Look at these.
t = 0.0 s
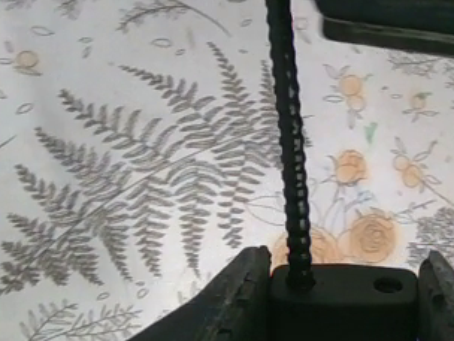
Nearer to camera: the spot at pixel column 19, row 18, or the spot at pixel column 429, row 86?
spot at pixel column 19, row 18
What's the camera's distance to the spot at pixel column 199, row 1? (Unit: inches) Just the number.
12.6
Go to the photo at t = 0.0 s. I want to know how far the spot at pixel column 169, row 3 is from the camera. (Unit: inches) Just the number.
12.5
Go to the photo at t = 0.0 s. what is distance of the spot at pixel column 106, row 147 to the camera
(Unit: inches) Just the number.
12.0
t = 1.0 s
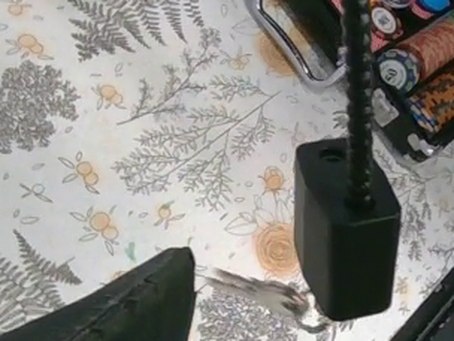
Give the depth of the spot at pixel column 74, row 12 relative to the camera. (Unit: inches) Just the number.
19.0
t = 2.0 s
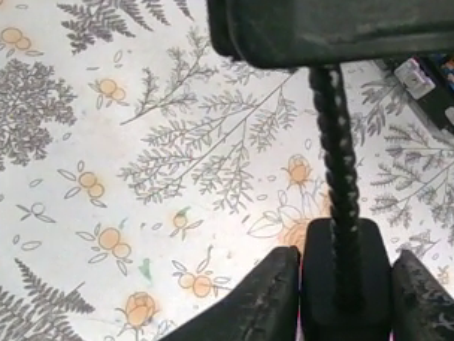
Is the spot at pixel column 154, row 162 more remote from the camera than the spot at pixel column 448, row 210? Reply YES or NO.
NO
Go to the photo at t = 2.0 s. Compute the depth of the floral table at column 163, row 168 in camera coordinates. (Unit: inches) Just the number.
16.3
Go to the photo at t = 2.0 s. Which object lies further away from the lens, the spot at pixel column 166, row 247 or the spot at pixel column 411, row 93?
spot at pixel column 411, row 93
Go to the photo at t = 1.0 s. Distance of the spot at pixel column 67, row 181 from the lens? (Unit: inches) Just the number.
17.1
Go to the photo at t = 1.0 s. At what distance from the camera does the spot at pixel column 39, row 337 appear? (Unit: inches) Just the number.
3.8
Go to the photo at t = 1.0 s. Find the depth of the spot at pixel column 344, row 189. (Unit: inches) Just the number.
5.2
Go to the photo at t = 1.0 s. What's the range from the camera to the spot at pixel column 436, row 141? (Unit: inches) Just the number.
20.8
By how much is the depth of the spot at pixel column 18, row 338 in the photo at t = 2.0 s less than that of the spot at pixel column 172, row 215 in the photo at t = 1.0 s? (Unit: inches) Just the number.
3.6
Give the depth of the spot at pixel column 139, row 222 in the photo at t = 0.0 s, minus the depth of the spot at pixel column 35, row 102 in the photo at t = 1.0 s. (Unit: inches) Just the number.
-5.6
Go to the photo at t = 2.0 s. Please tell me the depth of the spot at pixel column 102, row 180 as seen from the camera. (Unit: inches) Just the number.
15.7
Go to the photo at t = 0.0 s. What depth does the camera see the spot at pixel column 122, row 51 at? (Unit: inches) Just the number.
12.2
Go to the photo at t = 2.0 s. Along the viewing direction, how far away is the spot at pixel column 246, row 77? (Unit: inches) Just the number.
17.7
